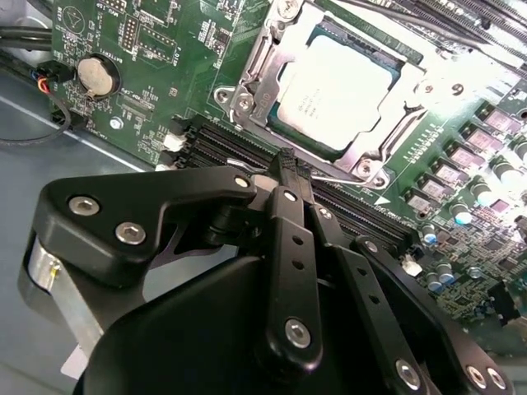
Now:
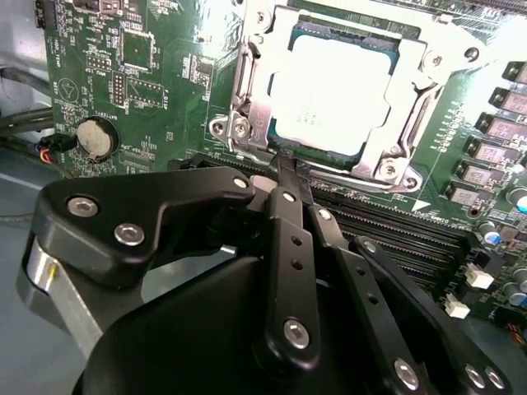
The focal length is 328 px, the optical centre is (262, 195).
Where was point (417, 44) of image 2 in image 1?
[417, 70]
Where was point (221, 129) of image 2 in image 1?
[225, 98]
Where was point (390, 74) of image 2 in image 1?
[388, 89]
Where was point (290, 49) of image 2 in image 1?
[307, 45]
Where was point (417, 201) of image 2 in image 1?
[381, 197]
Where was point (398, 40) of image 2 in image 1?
[403, 62]
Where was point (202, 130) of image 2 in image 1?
[207, 94]
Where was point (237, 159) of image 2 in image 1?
[235, 129]
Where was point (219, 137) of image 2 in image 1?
[221, 105]
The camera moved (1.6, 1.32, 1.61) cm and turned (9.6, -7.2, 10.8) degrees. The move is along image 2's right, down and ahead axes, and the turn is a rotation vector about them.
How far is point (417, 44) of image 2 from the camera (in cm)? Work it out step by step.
In image 1: (417, 70)
Lens distortion: small
Corrected for the turn = (417, 70) rotated by (-9.6, 7.2, -10.8) degrees = (438, 93)
Disparity in y = 93 - 44 = 49 px
Pixels from centre = 93 - 195 = -102 px
Depth = (focal length · move down - pixels from centre · move ahead) / disparity = (328 · 1.32 - (-102) · 1.61) / 49 = (432.96 - (-164.22)) / 49 = 597.18 / 49 = 12.2 cm
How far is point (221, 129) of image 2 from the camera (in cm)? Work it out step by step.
In image 1: (225, 98)
Lens distortion: small
Corrected for the turn = (225, 98) rotated by (-9.6, 7.2, -10.8) degrees = (255, 160)
Disparity in x = 255 - 221 = 34 px
Pixels from centre = 255 - 262 = -7 px
Depth = (focal length · move right - pixels from centre · move ahead) / disparity = (328 · 1.6 - (-7) · 1.61) / 34 = (524.8 - (-11.27)) / 34 = 536.07 / 34 = 15.8 cm
